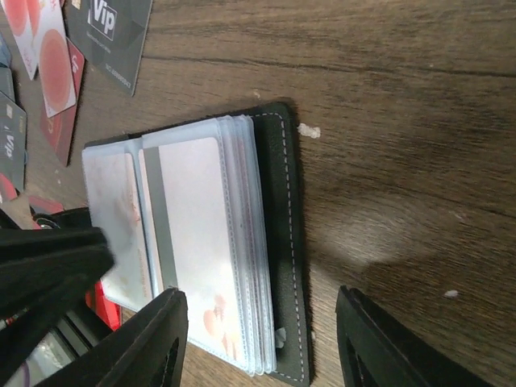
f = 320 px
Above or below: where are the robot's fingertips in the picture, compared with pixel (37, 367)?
Above

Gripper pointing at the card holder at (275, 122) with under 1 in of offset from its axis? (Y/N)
N

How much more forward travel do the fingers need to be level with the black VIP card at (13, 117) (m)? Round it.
0.21 m

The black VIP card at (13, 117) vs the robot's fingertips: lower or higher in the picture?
Higher

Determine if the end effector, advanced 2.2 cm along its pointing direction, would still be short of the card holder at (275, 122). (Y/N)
Y

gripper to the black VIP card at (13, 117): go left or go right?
Left

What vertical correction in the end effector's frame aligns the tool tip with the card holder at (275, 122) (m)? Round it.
0.05 m up

